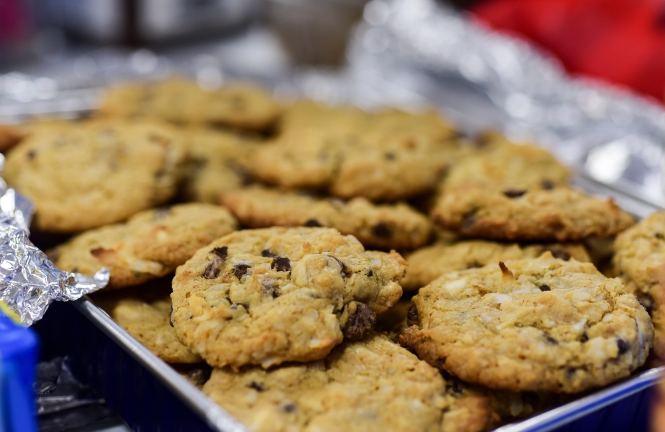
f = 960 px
Q: Estimate, in the real 3D scene, the distance from the chocolate chip at (x=357, y=320) to the cookie with chocolate chips at (x=531, y=326). (Unit: meters) Digits only.
A: 0.053
Q: Judging by the image, how wide do you think the chocolate chip at (x=357, y=320) is? (Unit: meters) Digits only.
A: 0.011
Q: If I'm looking through this camera, how far away is the chocolate chip at (x=357, y=320)? (Unit: meters) Digits only.
A: 0.292
Q: How long is the cookie with chocolate chips at (x=531, y=326)? (Unit: meters) Digits only.
A: 0.073
Q: What depth would a depth sensor at the camera report for the cookie with chocolate chips at (x=531, y=326)? (Unit: meters) Digits only.
A: 0.289
